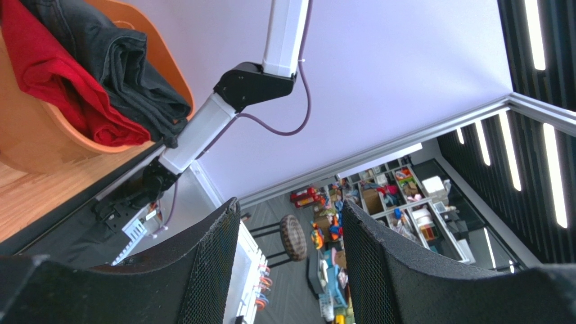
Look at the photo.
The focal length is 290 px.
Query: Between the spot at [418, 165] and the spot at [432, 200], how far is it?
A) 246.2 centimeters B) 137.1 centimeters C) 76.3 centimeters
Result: C
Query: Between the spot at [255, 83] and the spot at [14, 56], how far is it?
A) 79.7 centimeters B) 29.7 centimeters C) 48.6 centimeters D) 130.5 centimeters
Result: B
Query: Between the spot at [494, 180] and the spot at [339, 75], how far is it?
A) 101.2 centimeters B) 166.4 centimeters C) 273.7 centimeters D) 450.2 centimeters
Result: D
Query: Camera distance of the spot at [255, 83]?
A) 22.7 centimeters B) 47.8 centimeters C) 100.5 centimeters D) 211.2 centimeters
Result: B
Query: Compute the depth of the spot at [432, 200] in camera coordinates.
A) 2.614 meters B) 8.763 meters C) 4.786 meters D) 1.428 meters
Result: C
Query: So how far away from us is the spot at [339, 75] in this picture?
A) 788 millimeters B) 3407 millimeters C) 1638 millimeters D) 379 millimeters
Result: A
